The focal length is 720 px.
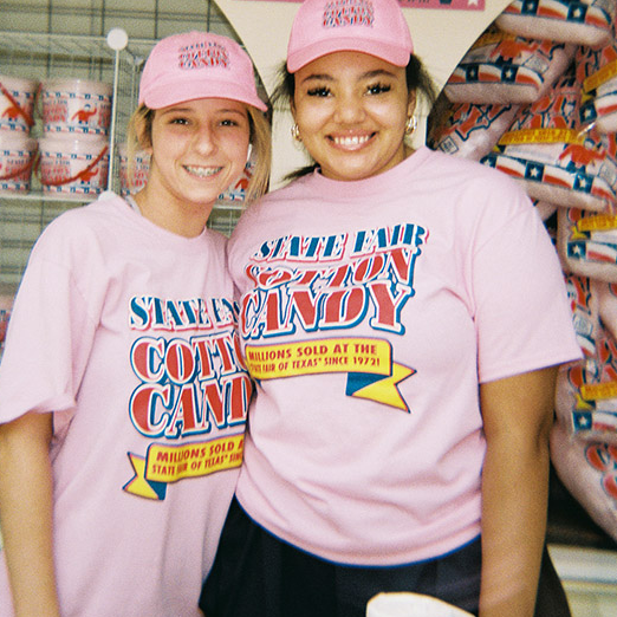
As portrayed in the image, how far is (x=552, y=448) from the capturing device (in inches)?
65.4

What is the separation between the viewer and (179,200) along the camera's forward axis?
1.08 meters

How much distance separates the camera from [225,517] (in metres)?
1.15

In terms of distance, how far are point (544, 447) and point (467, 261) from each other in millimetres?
287

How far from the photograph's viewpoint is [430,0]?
4.65 feet

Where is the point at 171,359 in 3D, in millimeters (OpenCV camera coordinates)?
(-198, 71, 1048)

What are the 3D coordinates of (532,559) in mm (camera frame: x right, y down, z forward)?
(308, 341, 1061)

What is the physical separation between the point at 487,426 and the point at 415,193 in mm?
346

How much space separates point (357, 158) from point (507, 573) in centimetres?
61

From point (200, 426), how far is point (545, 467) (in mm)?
494

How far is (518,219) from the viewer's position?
1.02 metres

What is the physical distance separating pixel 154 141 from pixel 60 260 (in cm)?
23

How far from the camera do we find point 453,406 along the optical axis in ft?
3.38

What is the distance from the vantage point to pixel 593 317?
1.60 m

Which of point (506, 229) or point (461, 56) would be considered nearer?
point (506, 229)

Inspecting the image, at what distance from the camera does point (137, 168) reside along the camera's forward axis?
1.39 metres

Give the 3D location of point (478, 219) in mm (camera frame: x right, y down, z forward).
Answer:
(239, -129, 1015)

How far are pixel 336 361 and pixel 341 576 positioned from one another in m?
0.31

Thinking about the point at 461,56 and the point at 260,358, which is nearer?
the point at 260,358

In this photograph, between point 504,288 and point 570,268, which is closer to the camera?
point 504,288

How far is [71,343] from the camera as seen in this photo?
982 mm
